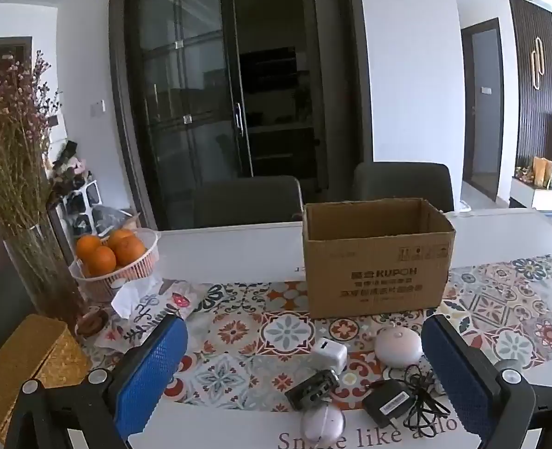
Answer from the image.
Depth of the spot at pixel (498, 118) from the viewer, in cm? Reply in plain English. It's 262.4 cm away.
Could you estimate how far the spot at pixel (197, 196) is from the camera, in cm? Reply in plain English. I'd say 94.3 cm.
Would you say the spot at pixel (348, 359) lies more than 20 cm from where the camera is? yes
